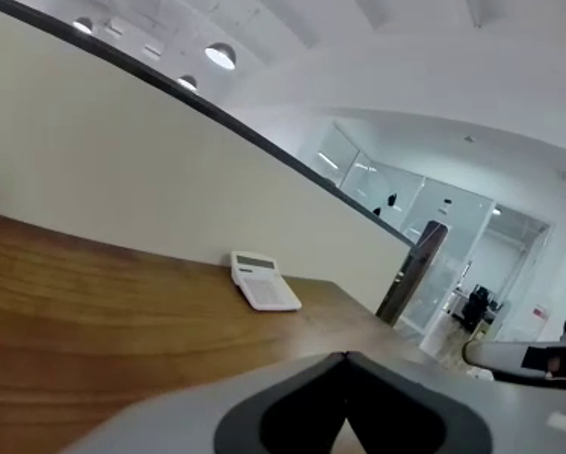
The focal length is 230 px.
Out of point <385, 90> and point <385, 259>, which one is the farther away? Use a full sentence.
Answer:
Of the pair point <385, 90> and point <385, 259>, the one farther out is point <385, 90>.
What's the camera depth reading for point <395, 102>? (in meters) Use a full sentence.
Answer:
Judging by eye, point <395, 102> is 1.96 meters from the camera.
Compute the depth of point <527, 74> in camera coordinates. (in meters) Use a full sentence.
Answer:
The distance between the lens and point <527, 74> is 1.00 meters.
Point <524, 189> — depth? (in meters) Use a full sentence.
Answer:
The distance from the camera to point <524, 189> comes out to 2.00 meters.
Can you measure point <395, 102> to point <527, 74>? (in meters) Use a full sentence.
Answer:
Point <395, 102> and point <527, 74> sit about 1.26 meters from each other.
